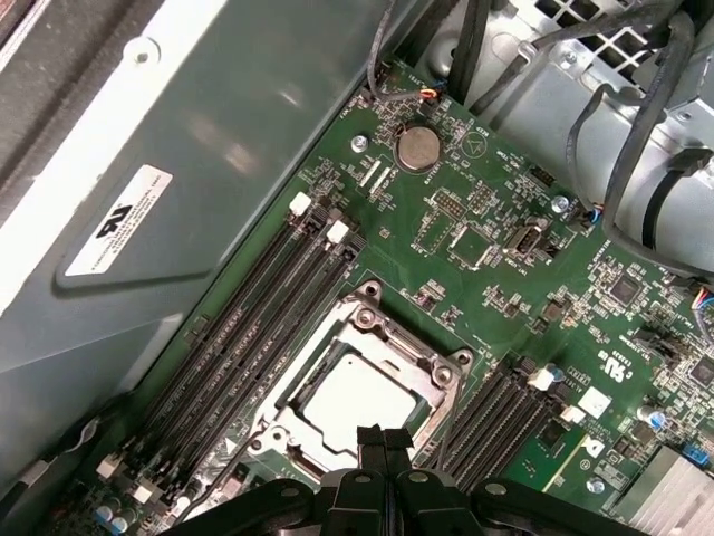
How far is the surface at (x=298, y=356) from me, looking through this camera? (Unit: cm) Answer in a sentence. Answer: Measured from the camera, the surface at (x=298, y=356) is 21.1 cm away.
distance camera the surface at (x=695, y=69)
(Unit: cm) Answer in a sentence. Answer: The surface at (x=695, y=69) lies at roughly 13.3 cm from the camera.
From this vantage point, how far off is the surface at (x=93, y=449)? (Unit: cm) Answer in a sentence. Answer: The camera sees the surface at (x=93, y=449) at a depth of 21.4 cm.
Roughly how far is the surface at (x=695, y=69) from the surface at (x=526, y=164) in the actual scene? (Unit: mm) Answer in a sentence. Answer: A string stretched from the surface at (x=695, y=69) to the surface at (x=526, y=164) would measure 82 mm.
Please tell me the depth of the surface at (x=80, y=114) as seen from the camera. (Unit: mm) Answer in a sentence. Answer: The z-distance from the camera to the surface at (x=80, y=114) is 61 mm.
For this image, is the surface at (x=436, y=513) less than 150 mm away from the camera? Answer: Yes.
